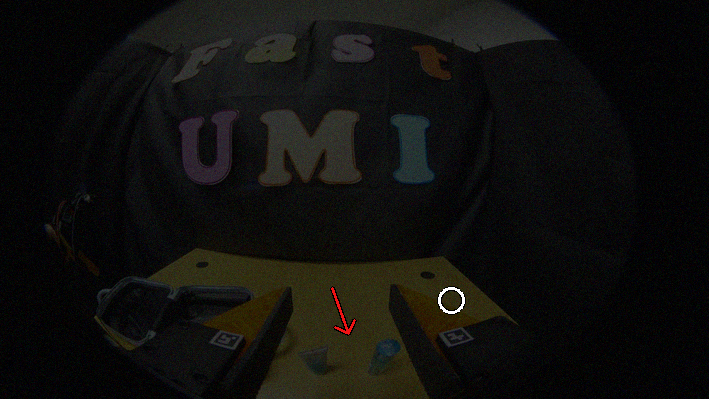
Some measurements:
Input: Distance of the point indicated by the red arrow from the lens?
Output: 379 millimeters
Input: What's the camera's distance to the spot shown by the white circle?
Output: 488 millimeters
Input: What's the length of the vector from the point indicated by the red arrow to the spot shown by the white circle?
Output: 330 millimeters
